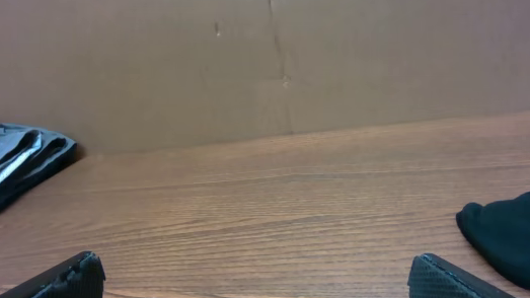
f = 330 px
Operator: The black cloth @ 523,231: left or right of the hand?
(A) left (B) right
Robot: (B) right
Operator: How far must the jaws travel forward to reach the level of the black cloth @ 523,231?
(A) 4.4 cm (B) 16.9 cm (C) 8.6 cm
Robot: (B) 16.9 cm
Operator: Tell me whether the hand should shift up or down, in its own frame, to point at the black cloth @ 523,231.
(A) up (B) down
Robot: (B) down
